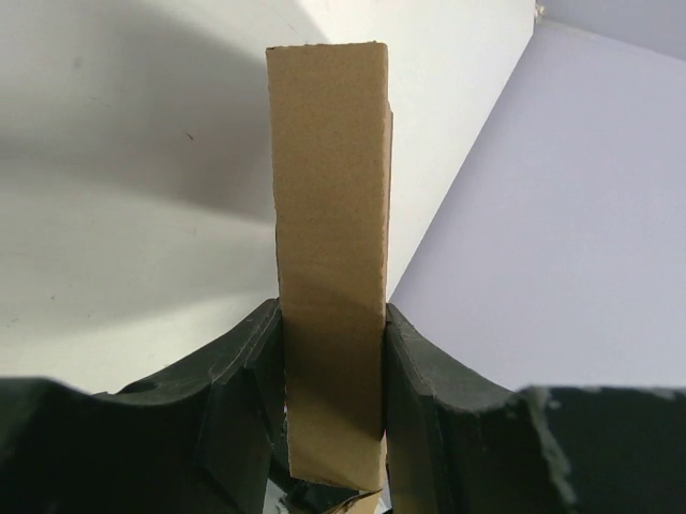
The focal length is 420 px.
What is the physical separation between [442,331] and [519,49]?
0.49m

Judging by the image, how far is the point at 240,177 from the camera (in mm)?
265

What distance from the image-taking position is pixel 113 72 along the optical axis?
16.9 cm

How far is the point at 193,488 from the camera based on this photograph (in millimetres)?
65

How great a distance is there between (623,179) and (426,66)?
464 millimetres

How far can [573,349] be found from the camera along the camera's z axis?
68.6cm

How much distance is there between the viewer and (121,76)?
17.3 cm

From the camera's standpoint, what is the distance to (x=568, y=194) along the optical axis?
0.70 meters

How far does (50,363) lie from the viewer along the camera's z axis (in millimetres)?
213

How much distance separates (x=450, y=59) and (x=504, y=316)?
45.3cm

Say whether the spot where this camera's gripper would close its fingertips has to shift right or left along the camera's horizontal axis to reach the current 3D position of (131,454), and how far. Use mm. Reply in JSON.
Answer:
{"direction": "left", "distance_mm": 20}

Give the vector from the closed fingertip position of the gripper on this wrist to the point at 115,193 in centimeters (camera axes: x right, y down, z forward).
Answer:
(-10.4, -4.7, 4.8)

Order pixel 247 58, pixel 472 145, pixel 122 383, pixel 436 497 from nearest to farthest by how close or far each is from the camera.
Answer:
pixel 436 497 < pixel 247 58 < pixel 122 383 < pixel 472 145

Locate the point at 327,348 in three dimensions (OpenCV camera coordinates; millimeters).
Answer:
(-5, 28, 129)

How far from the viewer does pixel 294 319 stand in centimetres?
12.8

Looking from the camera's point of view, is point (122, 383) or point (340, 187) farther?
point (122, 383)

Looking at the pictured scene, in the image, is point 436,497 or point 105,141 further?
point 105,141

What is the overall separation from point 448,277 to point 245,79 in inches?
23.97

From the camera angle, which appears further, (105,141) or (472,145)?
(472,145)

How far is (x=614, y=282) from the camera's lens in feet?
2.20

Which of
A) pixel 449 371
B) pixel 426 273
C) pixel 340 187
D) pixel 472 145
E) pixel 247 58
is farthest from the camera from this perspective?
pixel 426 273

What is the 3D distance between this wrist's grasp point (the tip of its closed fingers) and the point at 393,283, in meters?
0.60

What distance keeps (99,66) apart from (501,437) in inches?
7.52

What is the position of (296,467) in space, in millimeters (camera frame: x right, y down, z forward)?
(-16, 72, 143)

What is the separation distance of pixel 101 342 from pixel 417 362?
21.3 centimetres

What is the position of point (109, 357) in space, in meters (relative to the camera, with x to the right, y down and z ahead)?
(-0.138, 0.059, 0.246)

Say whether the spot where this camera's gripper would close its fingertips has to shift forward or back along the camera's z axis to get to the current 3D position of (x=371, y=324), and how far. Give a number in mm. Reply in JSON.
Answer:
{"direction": "back", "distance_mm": 24}
